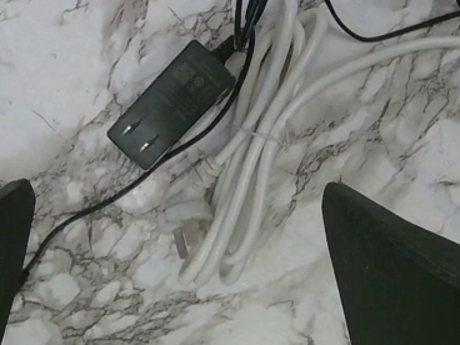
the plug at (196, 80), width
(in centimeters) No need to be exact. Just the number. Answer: 3
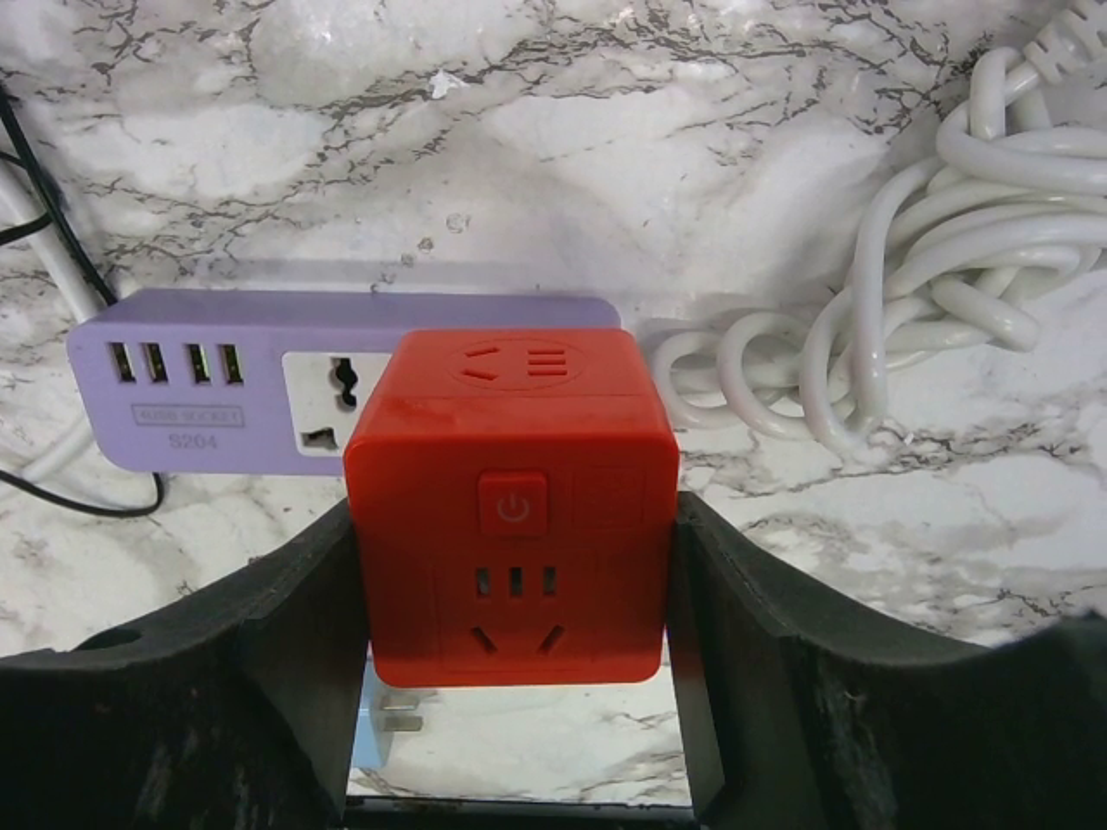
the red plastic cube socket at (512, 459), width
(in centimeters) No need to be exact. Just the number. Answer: 6
